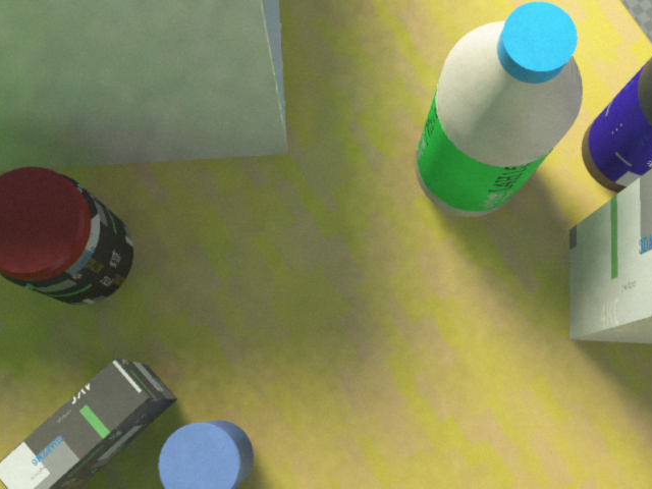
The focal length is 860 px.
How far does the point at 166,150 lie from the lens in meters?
0.51

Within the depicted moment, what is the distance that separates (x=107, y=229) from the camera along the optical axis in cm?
45.3

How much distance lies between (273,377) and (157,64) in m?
0.20

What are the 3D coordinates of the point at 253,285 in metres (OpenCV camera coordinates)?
(-0.044, 0.025, 0.513)

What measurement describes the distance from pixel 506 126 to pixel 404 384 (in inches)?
7.25

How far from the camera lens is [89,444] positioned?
0.42 meters

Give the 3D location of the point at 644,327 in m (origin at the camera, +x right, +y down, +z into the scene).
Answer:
(0.156, 0.041, 0.419)

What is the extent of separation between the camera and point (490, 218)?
1.702ft

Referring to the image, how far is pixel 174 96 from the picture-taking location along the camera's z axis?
421 millimetres

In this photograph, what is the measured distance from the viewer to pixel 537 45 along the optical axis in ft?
1.12

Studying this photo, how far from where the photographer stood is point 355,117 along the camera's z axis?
531mm

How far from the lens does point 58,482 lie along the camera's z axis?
0.42 meters

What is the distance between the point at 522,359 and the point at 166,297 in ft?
0.70

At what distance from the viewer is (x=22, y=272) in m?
0.41

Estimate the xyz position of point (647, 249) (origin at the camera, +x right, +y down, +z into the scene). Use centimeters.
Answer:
(14.4, 0.2, 38.3)

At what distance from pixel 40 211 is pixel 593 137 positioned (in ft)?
1.02
